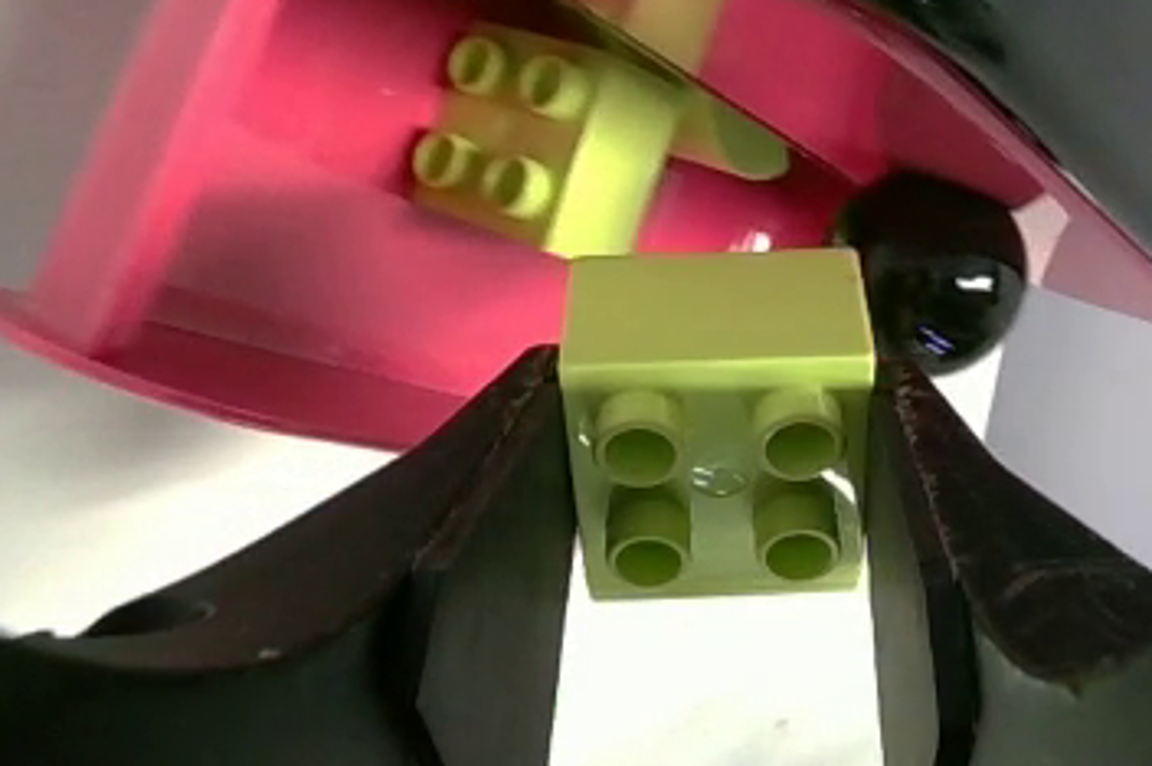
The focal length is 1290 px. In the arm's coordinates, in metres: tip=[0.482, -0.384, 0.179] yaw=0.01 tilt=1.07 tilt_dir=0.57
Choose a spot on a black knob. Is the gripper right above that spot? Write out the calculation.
Black knob: at (927, 299)
Going straight down, the gripper lands at: (294, 239)
Offset right in the picture ≈ 0.040 m
Offset up in the picture ≈ -0.004 m
Picture right, in the arm's axes = (cos(yaw), sin(yaw)) = (cos(0.01), sin(0.01)) = (1.000, 0.010)
Picture up, in the arm's axes = (-sin(yaw), cos(yaw)) = (-0.010, 1.000)
Move = offset right × picture right + offset up × picture up = 0.040 × (1.000, 0.010) + (-0.004) × (-0.010, 1.000) = (0.040, -0.004) m
New position = tip + move = (0.482, -0.384) + (0.040, -0.004) = (0.522, -0.388) m
Length of the move = √(0.040² + (-0.004)²) = 0.040 m
Lined up (within 0.02 m)? 0.040 ≥ 0.02, so no
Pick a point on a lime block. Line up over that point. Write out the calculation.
Lime block: at (721, 342)
Going straight down, the gripper lands at: (294, 239)
Offset right in the picture ≈ -0.010 m, ignoring height (the point only appears right of the landing spot because of the viewpoint)
Offset up in the picture ≈ 0.011 m, ignoring height (the point only appears below the landing spot because of the viewpoint)
Picture right, in the arm's axes = (cos(yaw), sin(yaw)) = (cos(0.01), sin(0.01)) = (1.000, 0.010)
Picture up, in the arm's axes = (-sin(yaw), cos(yaw)) = (-0.010, 1.000)
Move = offset right × picture right + offset up × picture up = -0.010 × (1.000, 0.010) + 0.011 × (-0.010, 1.000) = (-0.010, 0.011) m
New position = tip + move = (0.482, -0.384) + (-0.010, 0.011) = (0.472, -0.373) m
Length of the move = √((-0.010)² + 0.011²) = 0.015 m
Lined up before moving (within 0.02 m)? 0.015 < 0.02, so yes
